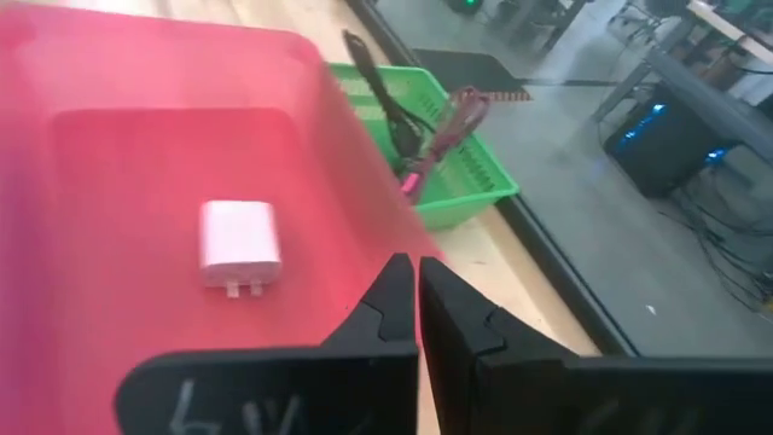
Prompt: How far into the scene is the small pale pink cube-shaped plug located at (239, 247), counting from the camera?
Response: Its depth is about 0.219 metres.

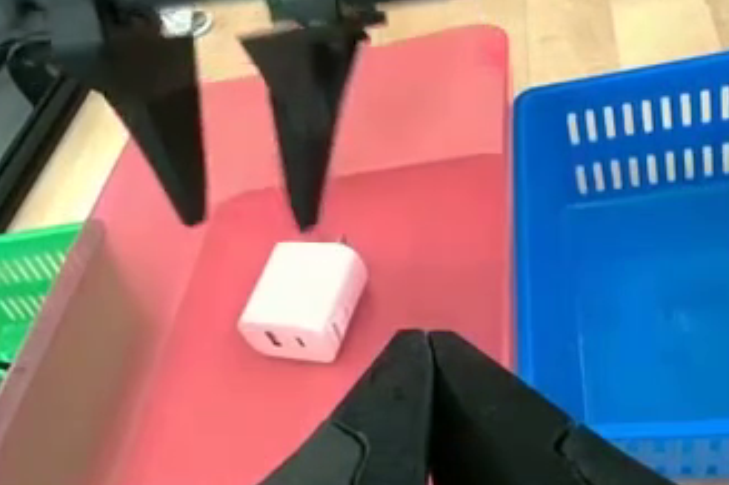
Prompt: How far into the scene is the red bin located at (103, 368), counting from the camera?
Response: Its depth is about 0.313 metres.

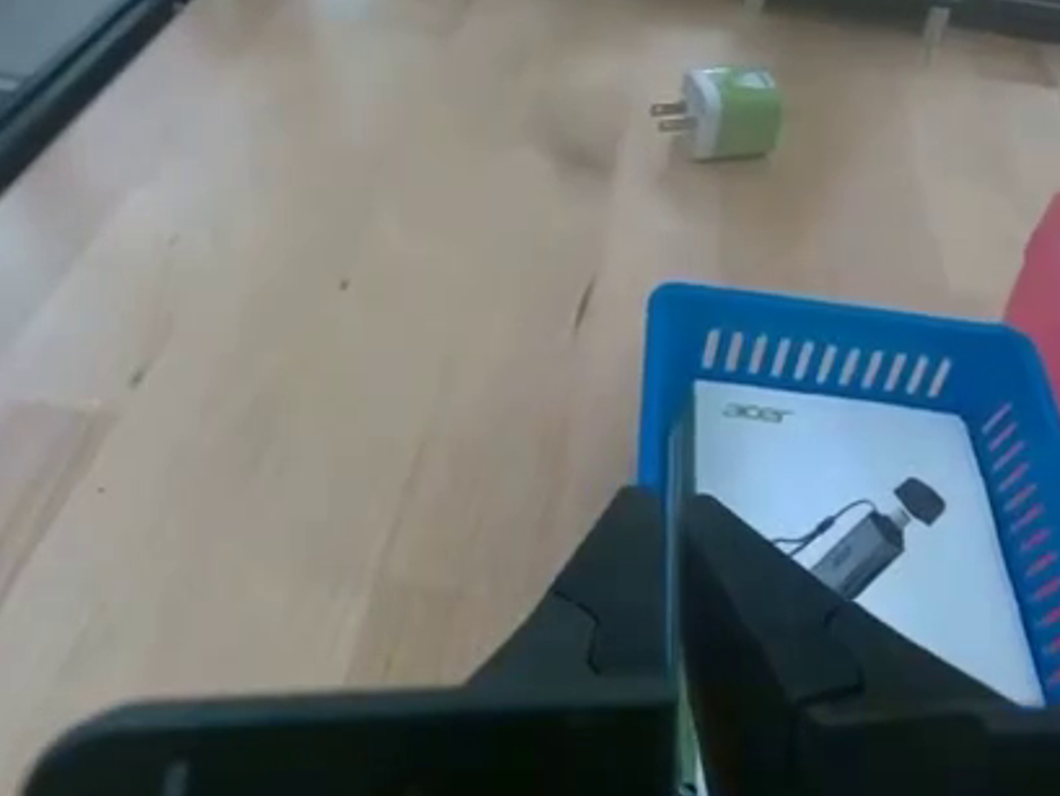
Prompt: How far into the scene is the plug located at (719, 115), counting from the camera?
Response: Its depth is about 0.364 metres.

